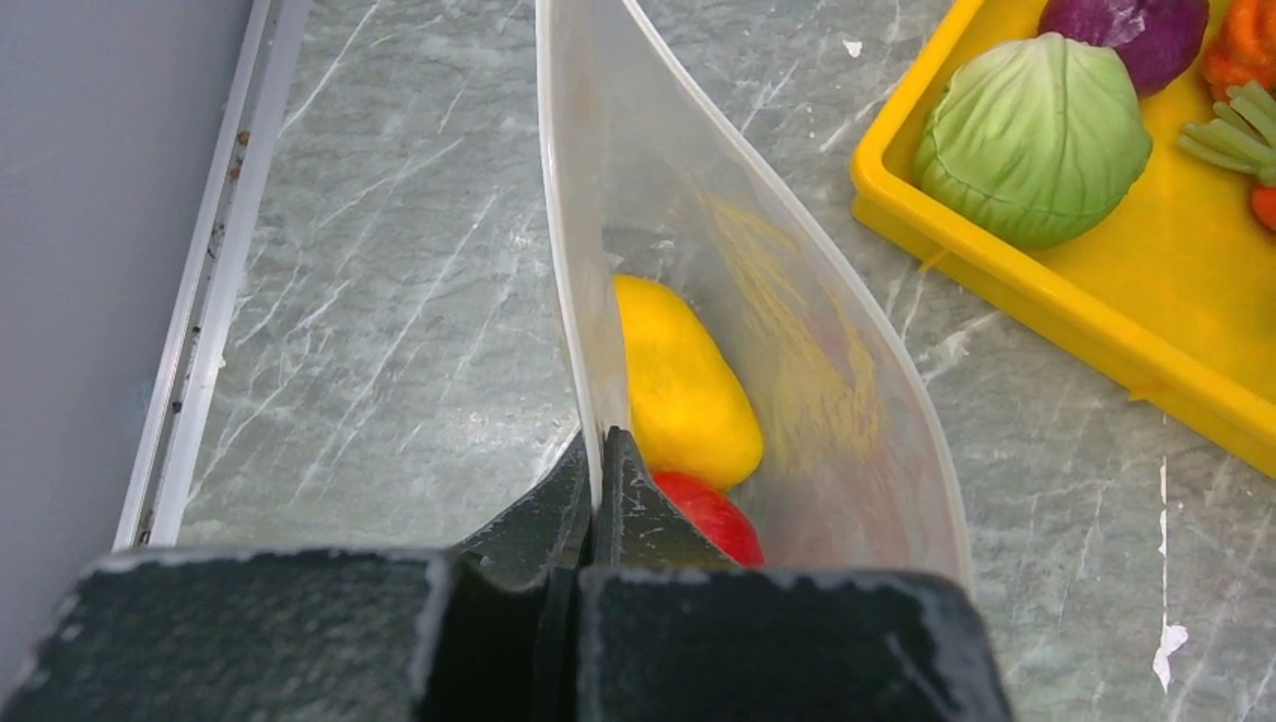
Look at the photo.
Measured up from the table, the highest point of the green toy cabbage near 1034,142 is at 8.7 cm.
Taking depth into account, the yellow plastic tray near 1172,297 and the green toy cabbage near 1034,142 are 15.1 cm apart.
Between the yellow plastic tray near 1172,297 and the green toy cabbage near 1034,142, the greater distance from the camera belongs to the yellow plastic tray.
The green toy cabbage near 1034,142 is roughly 9.4 cm across.
